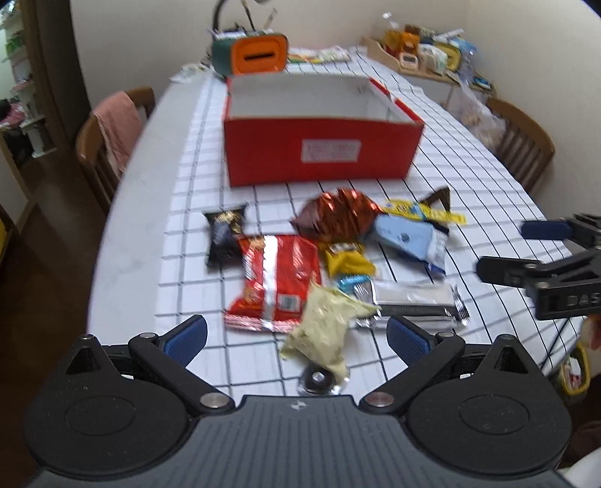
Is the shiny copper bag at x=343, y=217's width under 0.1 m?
yep
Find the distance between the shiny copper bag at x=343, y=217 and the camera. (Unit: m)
0.305 m
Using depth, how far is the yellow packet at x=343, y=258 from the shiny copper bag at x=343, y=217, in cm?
4.7 cm
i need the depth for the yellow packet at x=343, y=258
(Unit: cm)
28.8 cm
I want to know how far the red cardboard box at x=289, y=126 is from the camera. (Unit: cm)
32.4 cm
